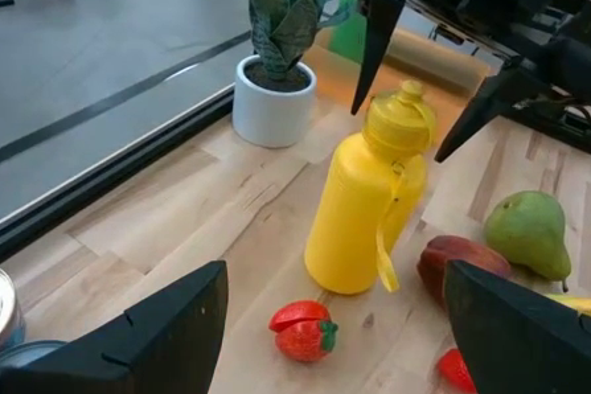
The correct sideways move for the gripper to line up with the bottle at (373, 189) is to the right.
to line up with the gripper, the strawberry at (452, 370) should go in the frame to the left.
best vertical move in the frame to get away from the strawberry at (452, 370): up
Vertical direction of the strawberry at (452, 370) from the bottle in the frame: down
